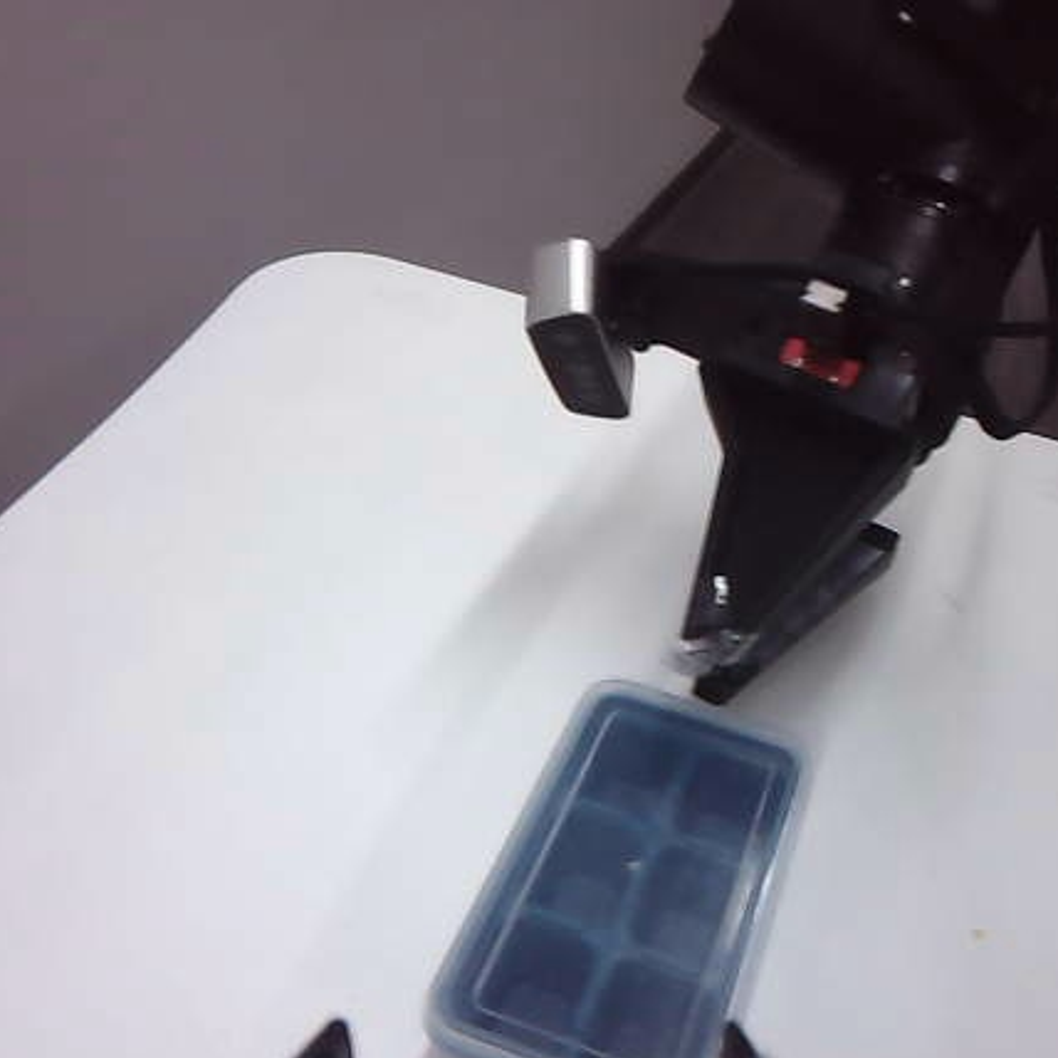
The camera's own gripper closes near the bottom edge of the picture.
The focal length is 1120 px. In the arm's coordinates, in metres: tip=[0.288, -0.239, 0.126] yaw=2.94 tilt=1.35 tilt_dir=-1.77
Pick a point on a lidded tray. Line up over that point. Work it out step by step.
Lidded tray: at (621, 903)
Where the gripper would land: below the picture
Offset right in the picture ≈ 0.003 m
Offset up in the picture ≈ 0.115 m
Picture right, in the arm's axes = (cos(yaw), sin(yaw)) = (cos(2.94), sin(2.94)) = (-0.980, 0.200)
Picture up, in the arm's axes = (-sin(yaw), cos(yaw)) = (-0.200, -0.980)
Move = offset right * picture right + offset up * picture up = 0.003 * (-0.980, 0.200) + 0.115 * (-0.200, -0.980) = (-0.026, -0.112) m
Target = tip + move = (0.288, -0.239) + (-0.026, -0.112) = (0.262, -0.351) m
Distance to move = sqrt((-0.026)^2 + (-0.112)^2) = 0.115 m
Lined up before moving (within 0.02 m)? 0.115 >= 0.02, so no
